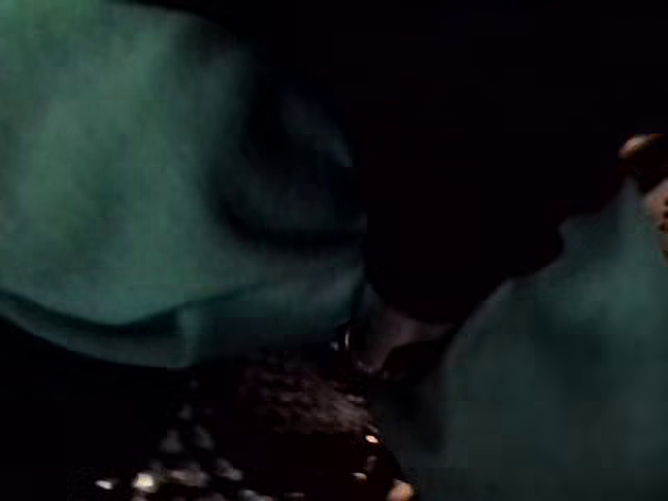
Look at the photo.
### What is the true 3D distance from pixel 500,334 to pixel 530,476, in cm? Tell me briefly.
Approximately 4.6 cm.

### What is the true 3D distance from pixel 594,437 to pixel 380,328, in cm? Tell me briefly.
Approximately 9.0 cm.

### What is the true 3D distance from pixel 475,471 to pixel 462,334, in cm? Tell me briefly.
Approximately 4.5 cm.

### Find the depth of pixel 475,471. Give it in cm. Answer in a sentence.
The camera is 10.1 cm from pixel 475,471.

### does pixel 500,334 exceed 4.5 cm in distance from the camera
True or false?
True

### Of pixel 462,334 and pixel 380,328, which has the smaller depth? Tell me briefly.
Pixel 380,328, I think.

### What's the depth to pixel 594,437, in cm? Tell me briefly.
Looks like 10.2 cm.

